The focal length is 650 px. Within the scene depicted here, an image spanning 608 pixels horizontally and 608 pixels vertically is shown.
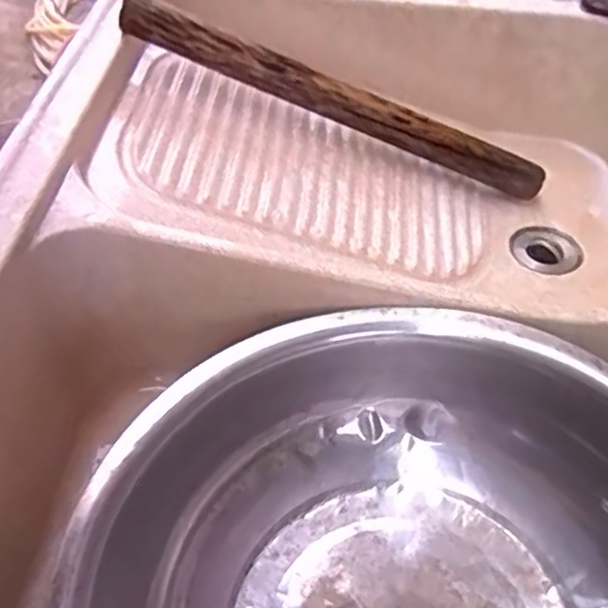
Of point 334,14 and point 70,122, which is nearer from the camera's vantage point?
point 70,122

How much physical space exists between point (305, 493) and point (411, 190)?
0.301 metres

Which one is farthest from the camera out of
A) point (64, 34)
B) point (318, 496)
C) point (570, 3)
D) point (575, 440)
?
point (64, 34)

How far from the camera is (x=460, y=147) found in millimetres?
633

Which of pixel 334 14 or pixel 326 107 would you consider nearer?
pixel 326 107

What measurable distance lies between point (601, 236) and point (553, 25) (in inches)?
8.12

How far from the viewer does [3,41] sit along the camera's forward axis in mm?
2284

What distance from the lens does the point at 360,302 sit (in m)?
0.484

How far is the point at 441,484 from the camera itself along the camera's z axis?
0.500m

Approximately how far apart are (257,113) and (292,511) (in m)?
0.365

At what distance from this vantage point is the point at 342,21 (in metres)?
0.691

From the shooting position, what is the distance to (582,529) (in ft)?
1.442

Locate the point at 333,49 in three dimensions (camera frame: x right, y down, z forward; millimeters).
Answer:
(29, -258, 714)

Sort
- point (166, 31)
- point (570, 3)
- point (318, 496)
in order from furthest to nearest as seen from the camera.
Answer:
point (570, 3) > point (166, 31) > point (318, 496)

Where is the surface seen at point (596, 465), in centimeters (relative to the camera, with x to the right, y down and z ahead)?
(20.3, 11.4, 44.7)

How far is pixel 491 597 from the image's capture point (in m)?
0.450

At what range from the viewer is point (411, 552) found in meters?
0.473

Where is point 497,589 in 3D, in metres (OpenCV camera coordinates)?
(0.142, 0.209, 0.453)

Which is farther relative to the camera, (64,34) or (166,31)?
(64,34)

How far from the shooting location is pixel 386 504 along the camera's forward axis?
0.501m

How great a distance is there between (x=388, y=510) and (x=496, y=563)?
8.9 centimetres

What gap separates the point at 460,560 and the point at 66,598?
286mm

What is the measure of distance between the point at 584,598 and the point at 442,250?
0.302 m
